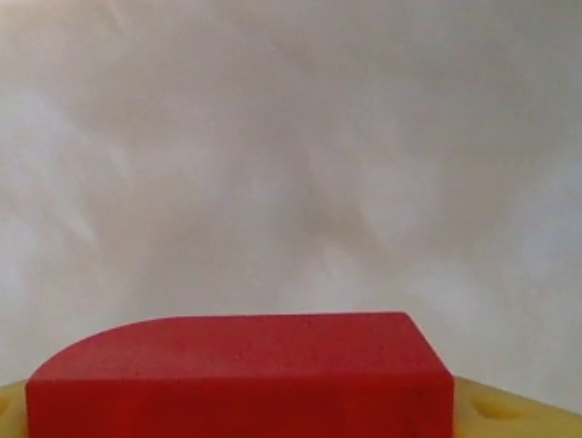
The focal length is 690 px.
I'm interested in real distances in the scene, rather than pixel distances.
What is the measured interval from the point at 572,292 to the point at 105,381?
17.0 centimetres

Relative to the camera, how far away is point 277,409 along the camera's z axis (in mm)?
76

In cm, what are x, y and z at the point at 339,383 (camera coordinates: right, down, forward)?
(0.5, 1.8, 7.6)

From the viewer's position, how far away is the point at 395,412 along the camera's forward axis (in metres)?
0.077

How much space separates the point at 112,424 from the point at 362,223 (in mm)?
147

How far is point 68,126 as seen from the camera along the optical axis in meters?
0.223

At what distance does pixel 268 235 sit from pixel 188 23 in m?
0.076

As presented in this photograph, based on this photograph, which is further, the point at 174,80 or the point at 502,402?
the point at 174,80

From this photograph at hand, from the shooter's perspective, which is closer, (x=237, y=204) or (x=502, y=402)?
(x=502, y=402)

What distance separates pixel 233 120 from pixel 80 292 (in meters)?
0.074

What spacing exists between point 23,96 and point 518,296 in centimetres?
17.2

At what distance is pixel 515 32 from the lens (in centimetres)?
21.8

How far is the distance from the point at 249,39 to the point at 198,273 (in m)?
0.078

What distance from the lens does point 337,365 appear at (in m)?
0.079

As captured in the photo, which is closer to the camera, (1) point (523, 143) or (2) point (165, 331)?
(2) point (165, 331)

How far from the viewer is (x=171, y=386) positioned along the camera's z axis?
75mm

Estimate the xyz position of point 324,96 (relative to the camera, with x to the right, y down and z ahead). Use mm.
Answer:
(10, -40, 219)

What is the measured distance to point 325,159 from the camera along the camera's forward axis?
0.714 ft

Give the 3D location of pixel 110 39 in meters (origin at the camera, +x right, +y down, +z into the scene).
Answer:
(-0.062, -0.061, 0.224)

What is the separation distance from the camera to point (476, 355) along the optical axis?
0.693 ft

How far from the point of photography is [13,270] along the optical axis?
0.220 m
